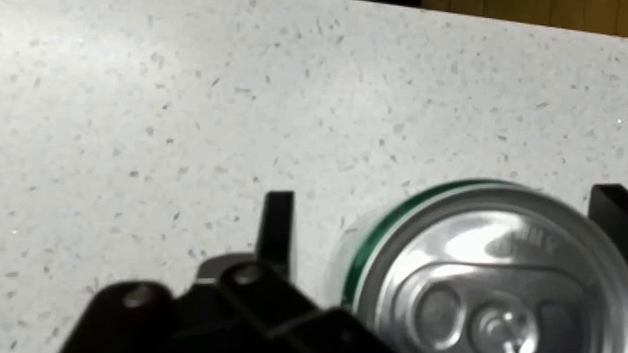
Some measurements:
Estimate the camera's range to the spot at (602, 180). Answer: 24.0cm
For this image, determine the depth of the spot at (205, 196). Answer: 23.1cm
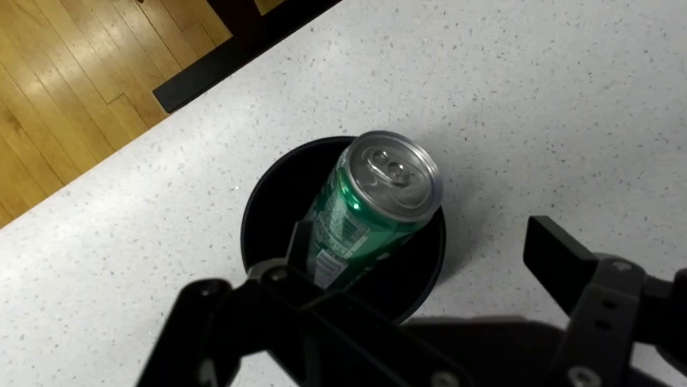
Estimate the camera's range to the spot at (574, 175). Answer: 30.4cm
For this image, determine the depth of the spot at (445, 280). Answer: 30.3cm
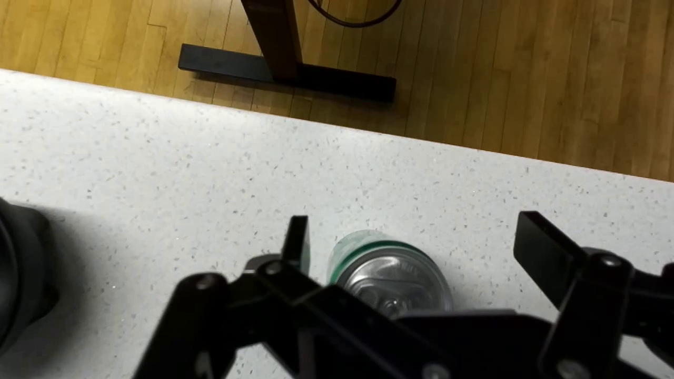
Estimate the camera's range to the spot at (68, 72). Answer: 113.7cm
For this image, determine the depth of the spot at (387, 259). Answer: 17.5cm
